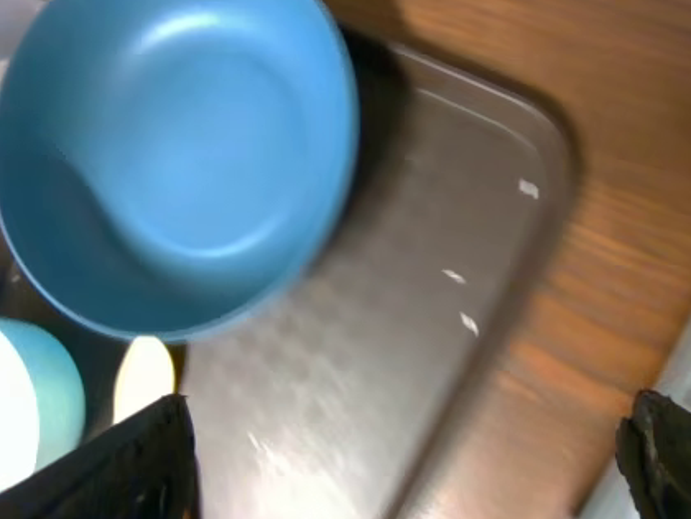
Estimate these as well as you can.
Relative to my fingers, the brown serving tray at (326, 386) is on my left.
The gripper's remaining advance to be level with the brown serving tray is 16 centimeters.
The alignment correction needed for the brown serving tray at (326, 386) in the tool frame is 4 centimeters left and 12 centimeters down.
